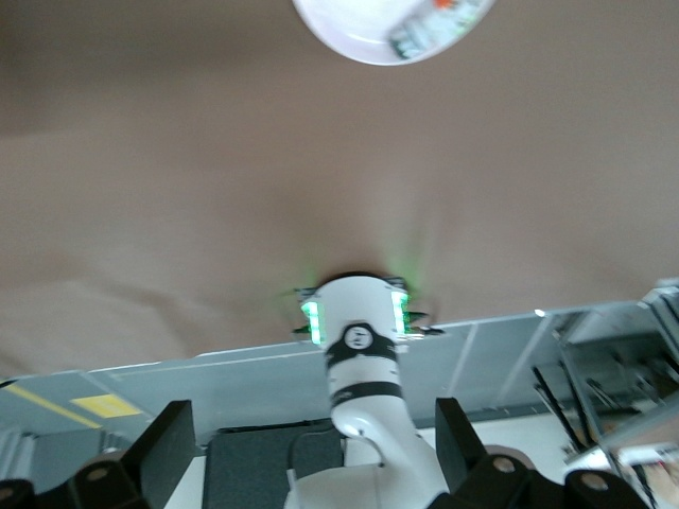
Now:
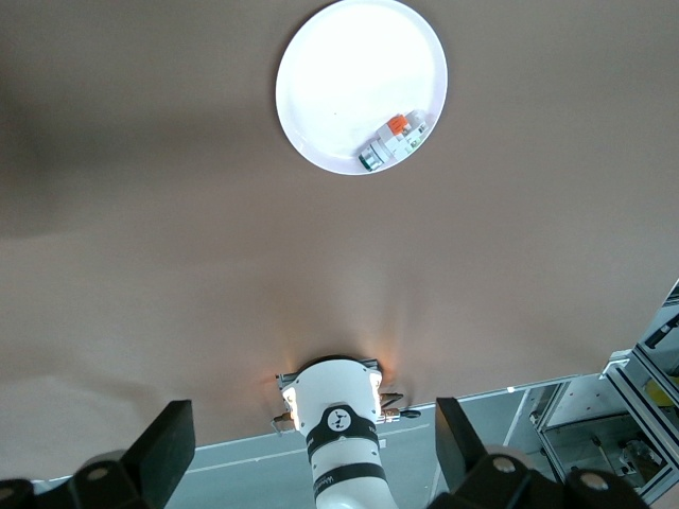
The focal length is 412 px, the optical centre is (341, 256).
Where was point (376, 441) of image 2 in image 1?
[395, 359]
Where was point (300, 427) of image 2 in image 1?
[319, 342]
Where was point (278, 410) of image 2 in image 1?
[298, 322]
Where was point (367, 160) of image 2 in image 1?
[400, 45]
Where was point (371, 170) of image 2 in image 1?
[405, 59]
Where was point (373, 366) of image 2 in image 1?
[398, 284]
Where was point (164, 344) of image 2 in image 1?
[179, 254]
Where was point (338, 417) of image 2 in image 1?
[357, 335]
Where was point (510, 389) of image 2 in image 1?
[540, 312]
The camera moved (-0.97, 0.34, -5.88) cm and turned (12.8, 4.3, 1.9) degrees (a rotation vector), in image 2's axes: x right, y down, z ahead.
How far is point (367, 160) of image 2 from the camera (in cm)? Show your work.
Match in image 1: (400, 45)
Lens distortion: small
Without the rotation = (400, 45) rotated by (-12.8, -4.3, -1.9) degrees = (360, 151)
Shift in y = 151 − 160 = -9 px, too small to triangulate
Depth ≈ 47.0 cm
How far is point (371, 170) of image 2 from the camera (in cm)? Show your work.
Match in image 1: (405, 59)
Lens distortion: small
Without the rotation = (405, 59) rotated by (-12.8, -4.3, -1.9) degrees = (365, 163)
Shift in y = 163 − 170 = -7 px, too small to triangulate
Depth ≈ 48.0 cm
